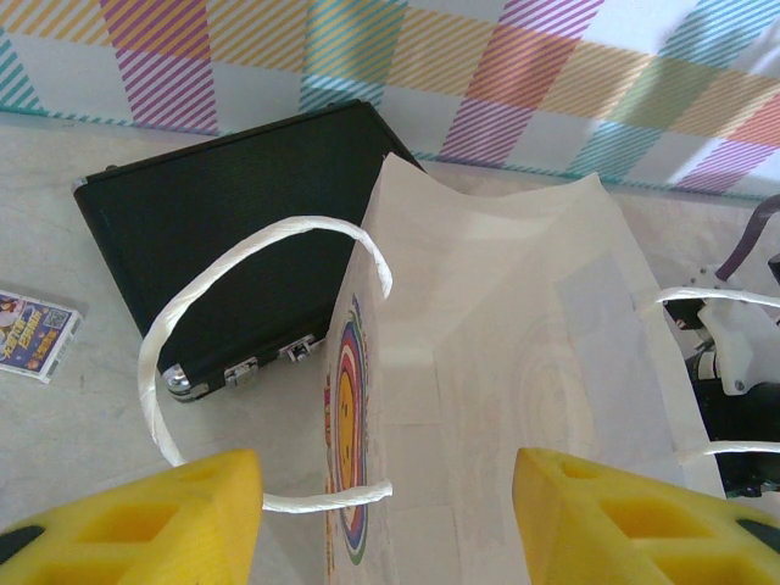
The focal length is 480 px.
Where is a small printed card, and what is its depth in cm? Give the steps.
Pixel: (31, 335)
Edge pixels: (23, 374), (42, 300)
Size in pixels = √((42 - 23)² + (374 - 300)²) = 76 px
Real size ≈ 6.1 cm
Depth = focal length · real size / size in pixels = 480 · 6.1 / 76 = 38.5 cm
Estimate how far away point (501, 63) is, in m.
0.485
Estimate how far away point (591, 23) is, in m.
0.450
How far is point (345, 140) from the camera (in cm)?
47.4
